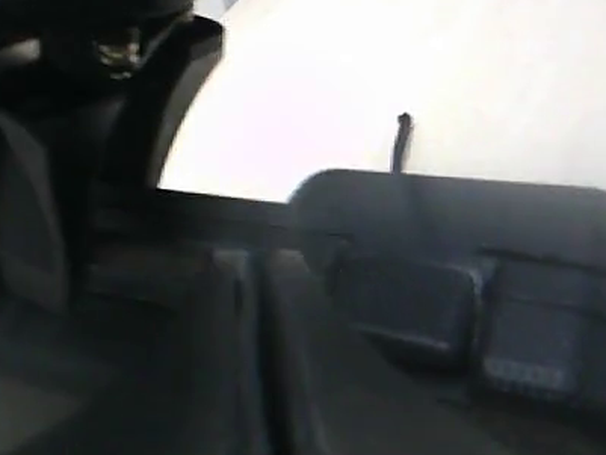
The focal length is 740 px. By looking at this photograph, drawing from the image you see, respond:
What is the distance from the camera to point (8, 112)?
15.6cm

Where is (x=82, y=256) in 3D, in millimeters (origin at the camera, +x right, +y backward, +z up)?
(-56, -190, -7)

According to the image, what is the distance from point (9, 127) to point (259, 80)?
1.591 ft

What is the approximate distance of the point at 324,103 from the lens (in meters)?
0.576

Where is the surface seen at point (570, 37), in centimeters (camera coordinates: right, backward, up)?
(19.4, -54.1, 13.8)

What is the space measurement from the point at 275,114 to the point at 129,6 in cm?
43.6

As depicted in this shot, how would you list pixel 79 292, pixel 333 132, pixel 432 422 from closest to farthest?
pixel 432 422, pixel 79 292, pixel 333 132

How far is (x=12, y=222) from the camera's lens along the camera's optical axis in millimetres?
184

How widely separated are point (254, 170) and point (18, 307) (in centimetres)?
33.6

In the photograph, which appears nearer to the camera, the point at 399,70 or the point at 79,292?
the point at 79,292

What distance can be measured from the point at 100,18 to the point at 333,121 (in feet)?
1.352

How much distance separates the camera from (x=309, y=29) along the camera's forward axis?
671 mm

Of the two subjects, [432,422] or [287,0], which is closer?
[432,422]

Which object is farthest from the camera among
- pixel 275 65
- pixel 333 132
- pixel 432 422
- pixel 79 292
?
pixel 275 65

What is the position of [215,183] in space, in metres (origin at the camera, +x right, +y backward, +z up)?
(-0.065, -0.546, 0.032)

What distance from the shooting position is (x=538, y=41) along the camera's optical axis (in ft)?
1.799

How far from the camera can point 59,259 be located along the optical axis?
0.186m

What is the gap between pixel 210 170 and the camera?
0.560 metres

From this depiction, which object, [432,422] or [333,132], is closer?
[432,422]

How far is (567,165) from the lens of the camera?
17.70 inches

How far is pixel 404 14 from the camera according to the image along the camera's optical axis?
25.04 inches

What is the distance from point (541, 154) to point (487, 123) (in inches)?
1.93

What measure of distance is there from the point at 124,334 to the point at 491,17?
0.482 meters
